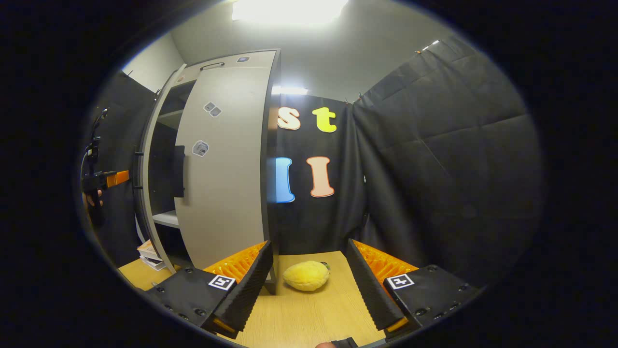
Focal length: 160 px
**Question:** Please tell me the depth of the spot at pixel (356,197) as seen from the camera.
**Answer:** 103.3 cm

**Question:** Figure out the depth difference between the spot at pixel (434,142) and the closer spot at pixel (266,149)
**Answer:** 10.7 cm

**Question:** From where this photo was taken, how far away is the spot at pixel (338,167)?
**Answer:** 107.2 cm

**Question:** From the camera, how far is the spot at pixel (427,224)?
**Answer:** 54.2 cm

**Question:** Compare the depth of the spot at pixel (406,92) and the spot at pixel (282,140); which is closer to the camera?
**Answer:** the spot at pixel (406,92)

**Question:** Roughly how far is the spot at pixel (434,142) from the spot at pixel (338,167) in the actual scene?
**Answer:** 67.7 cm

